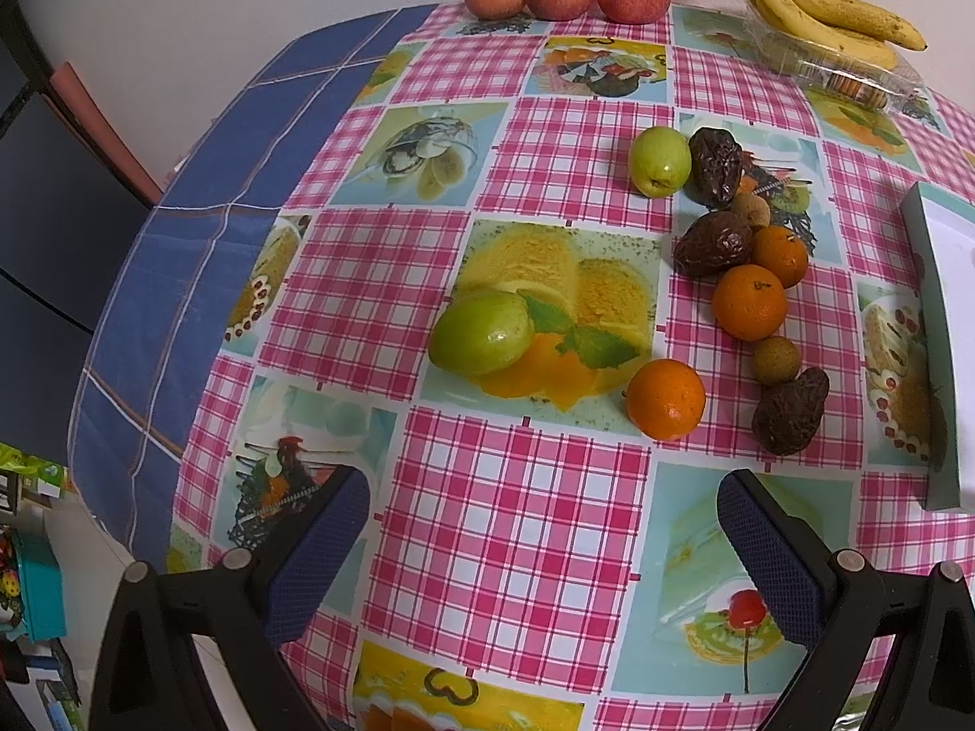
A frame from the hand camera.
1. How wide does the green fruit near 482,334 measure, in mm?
I'd say 51 millimetres.
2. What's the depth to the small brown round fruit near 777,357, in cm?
It's about 17.7 centimetres away.
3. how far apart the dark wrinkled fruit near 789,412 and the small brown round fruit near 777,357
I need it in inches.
They're about 1.1 inches apart.
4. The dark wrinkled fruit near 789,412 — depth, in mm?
Estimated at 160 millimetres.
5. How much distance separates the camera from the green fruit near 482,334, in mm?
185 millimetres from the camera.
